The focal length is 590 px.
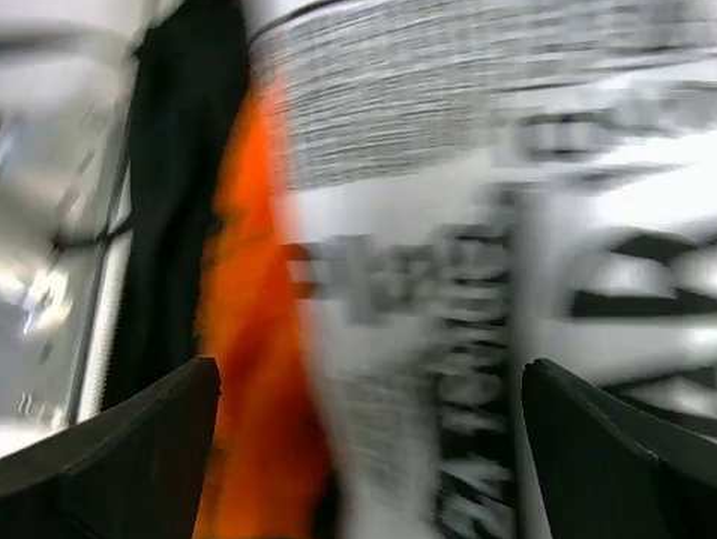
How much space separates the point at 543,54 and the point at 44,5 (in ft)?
1.43

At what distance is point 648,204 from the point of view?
14.2cm

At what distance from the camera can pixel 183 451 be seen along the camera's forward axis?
0.394 ft

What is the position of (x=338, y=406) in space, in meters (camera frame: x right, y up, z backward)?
(-0.006, -0.038, -0.164)

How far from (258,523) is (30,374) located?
9.01 inches

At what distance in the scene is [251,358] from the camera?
0.564 feet

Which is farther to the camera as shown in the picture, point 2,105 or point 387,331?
point 2,105

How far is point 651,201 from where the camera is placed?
14.2 cm

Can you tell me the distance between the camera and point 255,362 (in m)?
0.17

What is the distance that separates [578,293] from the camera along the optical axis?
0.15 m

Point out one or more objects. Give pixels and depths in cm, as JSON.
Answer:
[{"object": "orange cloth", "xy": [258, 373], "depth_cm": 17.1}]

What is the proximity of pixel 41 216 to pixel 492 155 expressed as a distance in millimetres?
300

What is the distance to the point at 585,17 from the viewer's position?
0.14 meters

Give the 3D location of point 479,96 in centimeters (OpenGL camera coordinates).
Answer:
(2.9, 4.2, -14.4)

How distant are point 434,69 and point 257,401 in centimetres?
10.3

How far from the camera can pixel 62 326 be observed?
0.34m

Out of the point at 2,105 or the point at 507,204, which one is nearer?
the point at 507,204

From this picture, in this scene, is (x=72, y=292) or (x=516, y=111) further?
(x=72, y=292)
